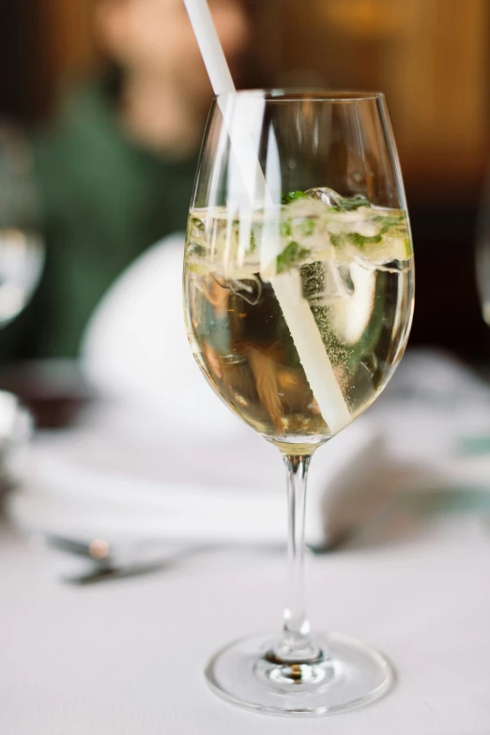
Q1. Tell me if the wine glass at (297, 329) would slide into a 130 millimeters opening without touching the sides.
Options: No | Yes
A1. Yes

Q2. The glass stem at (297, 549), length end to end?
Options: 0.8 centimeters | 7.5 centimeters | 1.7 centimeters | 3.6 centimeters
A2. 7.5 centimeters

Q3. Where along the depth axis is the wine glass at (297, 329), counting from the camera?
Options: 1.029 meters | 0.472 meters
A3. 0.472 meters

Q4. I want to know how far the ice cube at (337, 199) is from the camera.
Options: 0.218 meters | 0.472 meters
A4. 0.472 meters

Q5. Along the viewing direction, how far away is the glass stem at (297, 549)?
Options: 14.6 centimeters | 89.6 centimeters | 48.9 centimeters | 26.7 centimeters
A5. 48.9 centimeters

